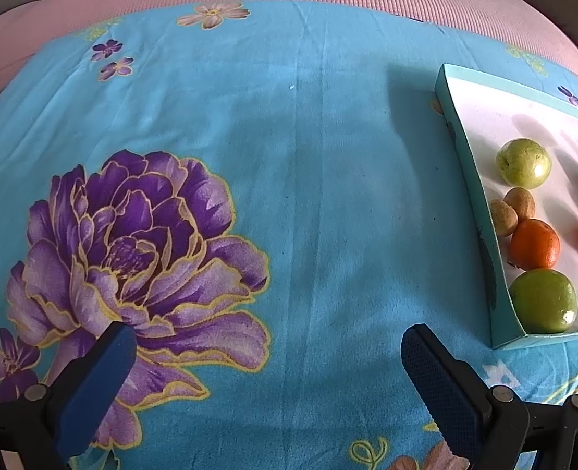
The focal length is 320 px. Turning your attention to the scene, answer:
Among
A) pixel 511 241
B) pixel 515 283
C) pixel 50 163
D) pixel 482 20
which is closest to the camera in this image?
pixel 515 283

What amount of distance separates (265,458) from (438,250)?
14.8cm

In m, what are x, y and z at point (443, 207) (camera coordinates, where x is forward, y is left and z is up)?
(0.192, -0.101, 0.017)

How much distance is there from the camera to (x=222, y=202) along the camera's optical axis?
189 mm

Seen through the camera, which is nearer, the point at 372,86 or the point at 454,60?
the point at 372,86

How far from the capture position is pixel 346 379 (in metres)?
0.143

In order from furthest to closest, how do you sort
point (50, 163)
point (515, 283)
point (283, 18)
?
point (283, 18) → point (50, 163) → point (515, 283)

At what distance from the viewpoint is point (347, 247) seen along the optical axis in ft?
0.582

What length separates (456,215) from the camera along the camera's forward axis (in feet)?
0.624

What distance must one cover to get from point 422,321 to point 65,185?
0.250m

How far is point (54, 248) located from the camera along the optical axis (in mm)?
169

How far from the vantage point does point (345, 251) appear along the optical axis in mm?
176

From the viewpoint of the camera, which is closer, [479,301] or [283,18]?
[479,301]

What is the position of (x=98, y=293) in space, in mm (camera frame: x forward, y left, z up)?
(157, 108, -34)

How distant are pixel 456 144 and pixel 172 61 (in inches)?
10.48

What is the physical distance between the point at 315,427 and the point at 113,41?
428mm

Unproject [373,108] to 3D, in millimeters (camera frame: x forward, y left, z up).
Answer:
(237, -69, 101)

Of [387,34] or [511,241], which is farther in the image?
[387,34]

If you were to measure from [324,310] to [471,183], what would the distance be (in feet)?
0.426

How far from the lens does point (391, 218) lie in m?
0.187

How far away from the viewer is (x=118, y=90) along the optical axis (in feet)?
0.805

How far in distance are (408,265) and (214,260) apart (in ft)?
0.358

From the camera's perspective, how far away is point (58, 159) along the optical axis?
20.2cm
